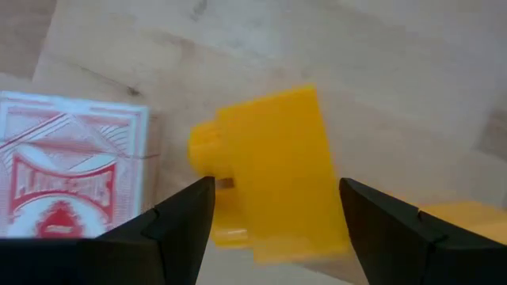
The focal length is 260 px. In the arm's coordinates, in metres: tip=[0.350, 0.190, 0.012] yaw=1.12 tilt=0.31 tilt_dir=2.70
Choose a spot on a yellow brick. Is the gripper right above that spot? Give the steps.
Yellow brick: at (273, 167)
Spot straight below the gripper: (277, 187)
Offset right in the picture: about -0.003 m
Offset up in the picture: about 0.010 m
Picture right, in the arm's axes = (cos(yaw), sin(yaw)) = (cos(1.12), sin(1.12)) = (0.436, 0.900)
Picture up, in the arm's axes = (-sin(yaw), cos(yaw)) = (-0.900, 0.436)
Move = offset right * picture right + offset up * picture up = -0.003 * (0.436, 0.900) + 0.010 * (-0.900, 0.436) = (-0.010, 0.002) m
Target = tip + move = (0.350, 0.190) + (-0.010, 0.002) = (0.340, 0.192) m
Length of the move = sqrt((-0.010)^2 + 0.002^2) = 0.010 m
Lined up (within 0.02 m)? 0.010 < 0.02, so yes
